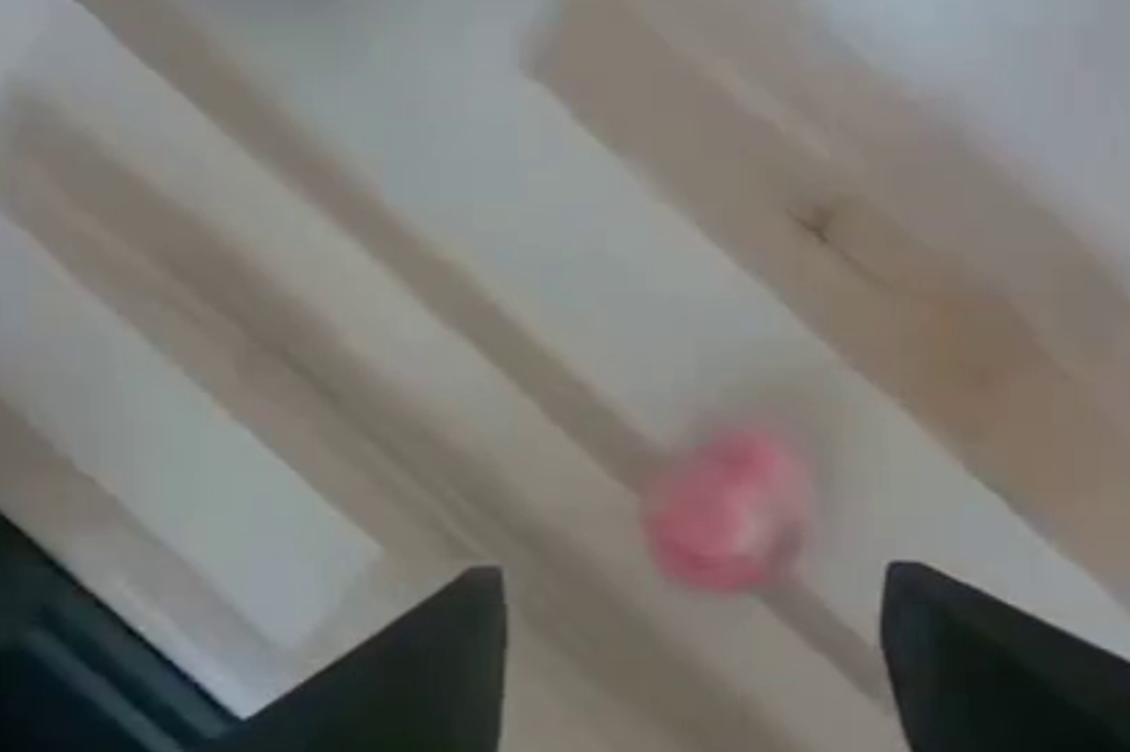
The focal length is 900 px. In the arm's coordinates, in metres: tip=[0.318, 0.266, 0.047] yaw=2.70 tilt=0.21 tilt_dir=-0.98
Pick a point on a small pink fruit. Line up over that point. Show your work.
Small pink fruit: at (727, 505)
Spot straight below the gripper: (723, 468)
Offset right in the picture ≈ 0.001 m
Offset up in the picture ≈ -0.007 m
Picture right, in the arm's axes = (cos(yaw), sin(yaw)) = (cos(2.70), sin(2.70)) = (-0.904, 0.427)
Picture up, in the arm's axes = (-sin(yaw), cos(yaw)) = (-0.427, -0.904)
Move = offset right × picture right + offset up × picture up = 0.001 × (-0.904, 0.427) + (-0.007) × (-0.427, -0.904) = (0.002, 0.007) m
Goal = tip + move = (0.318, 0.266) + (0.002, 0.007) = (0.320, 0.273) m
Length of the move = √(0.002² + 0.007²) = 0.007 m
Already lined up (within 0.02 m)? 0.007 < 0.02, so yes
